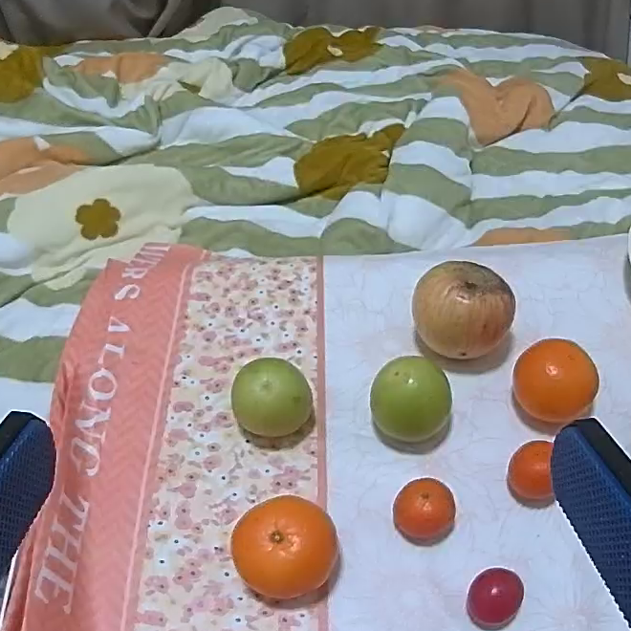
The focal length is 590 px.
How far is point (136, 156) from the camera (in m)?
0.990
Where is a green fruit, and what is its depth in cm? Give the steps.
Position in the image: (407, 398)
Edge pixels: (411, 356), (411, 443)
Size in the image = 443 - 356 = 87 px
Real size ≈ 5.5 cm
Distance from the camera = focal length × real size / size in the image = 590 × 5.5 / 87 = 37.3 cm
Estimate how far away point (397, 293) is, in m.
0.470
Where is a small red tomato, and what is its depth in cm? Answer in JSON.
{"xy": [492, 604], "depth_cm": 26.3}
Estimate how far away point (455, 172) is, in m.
0.866
